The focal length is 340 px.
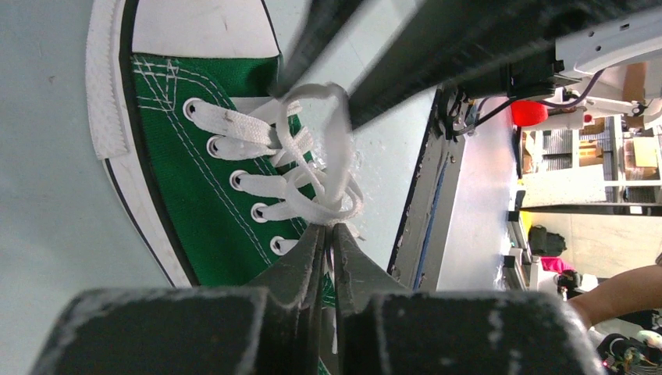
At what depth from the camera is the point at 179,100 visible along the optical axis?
5.17 inches

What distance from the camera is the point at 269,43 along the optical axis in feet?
0.524

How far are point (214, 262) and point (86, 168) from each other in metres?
0.065

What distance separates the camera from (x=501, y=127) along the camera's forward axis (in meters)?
0.781

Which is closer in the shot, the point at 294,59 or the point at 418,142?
the point at 294,59

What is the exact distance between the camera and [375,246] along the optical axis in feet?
1.052

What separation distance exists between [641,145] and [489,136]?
3897mm

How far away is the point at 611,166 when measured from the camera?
3445 millimetres

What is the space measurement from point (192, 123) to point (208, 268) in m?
0.063

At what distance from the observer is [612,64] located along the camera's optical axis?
36.3 cm

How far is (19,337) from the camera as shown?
12.0 centimetres

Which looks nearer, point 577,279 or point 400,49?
point 400,49

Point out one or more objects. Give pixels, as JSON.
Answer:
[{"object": "white laces", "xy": [312, 167]}]

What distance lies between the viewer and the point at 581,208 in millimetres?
3621

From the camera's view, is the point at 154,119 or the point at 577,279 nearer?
the point at 154,119

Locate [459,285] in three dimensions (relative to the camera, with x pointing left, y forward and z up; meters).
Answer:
(-0.193, 0.513, -0.149)

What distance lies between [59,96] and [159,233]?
65 mm

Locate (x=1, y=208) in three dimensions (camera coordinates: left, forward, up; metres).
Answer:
(0.116, 0.116, -0.007)
